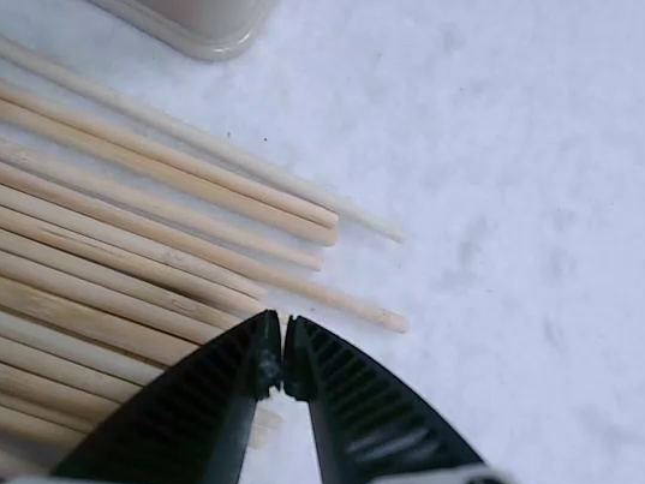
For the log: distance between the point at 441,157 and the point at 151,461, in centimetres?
15.6 centimetres

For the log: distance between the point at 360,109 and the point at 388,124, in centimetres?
1.2 centimetres

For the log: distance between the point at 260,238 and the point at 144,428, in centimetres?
8.8 centimetres

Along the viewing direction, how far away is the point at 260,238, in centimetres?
17.2 centimetres

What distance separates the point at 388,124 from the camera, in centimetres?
20.2 centimetres

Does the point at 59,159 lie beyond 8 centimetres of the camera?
yes

